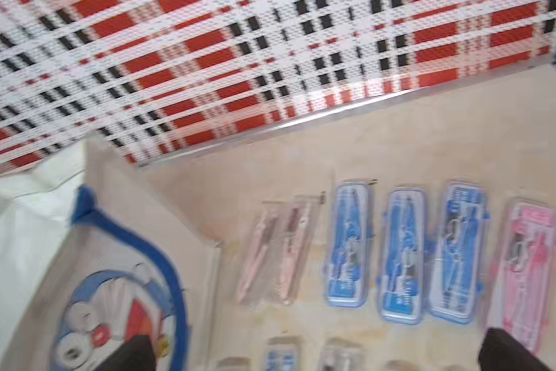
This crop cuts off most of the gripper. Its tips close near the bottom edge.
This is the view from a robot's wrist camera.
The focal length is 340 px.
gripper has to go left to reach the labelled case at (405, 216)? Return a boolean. False
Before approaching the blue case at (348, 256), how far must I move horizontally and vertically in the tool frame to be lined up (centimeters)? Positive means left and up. [-5.2, -19.9]
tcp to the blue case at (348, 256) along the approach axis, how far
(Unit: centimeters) 27.5
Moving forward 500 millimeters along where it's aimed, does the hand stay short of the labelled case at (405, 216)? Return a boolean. False
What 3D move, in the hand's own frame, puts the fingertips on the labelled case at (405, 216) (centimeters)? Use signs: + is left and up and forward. [-12.6, -16.0, 30.2]
